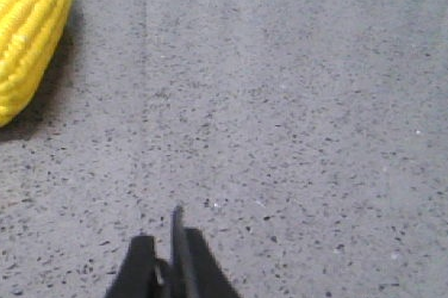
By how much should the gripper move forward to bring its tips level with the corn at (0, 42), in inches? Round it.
6 in.
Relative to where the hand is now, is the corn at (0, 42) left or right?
Left.
